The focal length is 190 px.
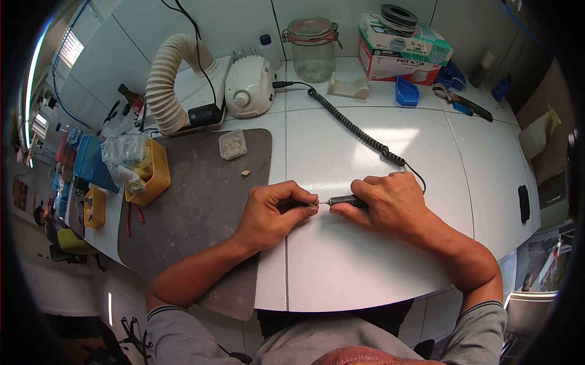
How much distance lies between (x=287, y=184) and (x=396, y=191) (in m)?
0.15

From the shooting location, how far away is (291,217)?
0.27m

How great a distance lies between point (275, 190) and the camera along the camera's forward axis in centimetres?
25.7

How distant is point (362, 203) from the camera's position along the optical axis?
10.59 inches

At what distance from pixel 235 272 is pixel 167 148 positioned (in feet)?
1.19

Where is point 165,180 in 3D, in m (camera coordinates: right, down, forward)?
(-0.299, 0.008, 0.357)

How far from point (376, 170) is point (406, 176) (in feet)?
0.28

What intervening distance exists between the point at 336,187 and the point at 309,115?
16.7cm

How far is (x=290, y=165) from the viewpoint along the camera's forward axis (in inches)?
13.80

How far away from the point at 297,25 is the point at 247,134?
272 mm

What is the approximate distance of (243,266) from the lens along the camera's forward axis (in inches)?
11.82

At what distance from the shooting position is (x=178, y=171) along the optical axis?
389 millimetres

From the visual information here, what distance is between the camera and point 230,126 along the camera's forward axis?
0.40 meters

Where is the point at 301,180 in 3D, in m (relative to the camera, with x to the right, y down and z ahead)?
(0.012, 0.007, 0.338)

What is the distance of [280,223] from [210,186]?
190 millimetres

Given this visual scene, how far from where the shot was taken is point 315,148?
354mm

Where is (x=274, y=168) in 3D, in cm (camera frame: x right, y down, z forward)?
(-3.8, -1.6, 35.1)

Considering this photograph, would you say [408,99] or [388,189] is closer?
[388,189]

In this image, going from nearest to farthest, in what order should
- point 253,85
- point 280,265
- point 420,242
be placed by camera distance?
point 420,242
point 280,265
point 253,85

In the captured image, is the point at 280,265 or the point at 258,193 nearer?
the point at 258,193

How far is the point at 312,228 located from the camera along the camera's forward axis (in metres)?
0.31

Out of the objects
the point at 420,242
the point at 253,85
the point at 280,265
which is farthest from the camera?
the point at 253,85

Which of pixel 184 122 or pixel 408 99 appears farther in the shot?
pixel 408 99
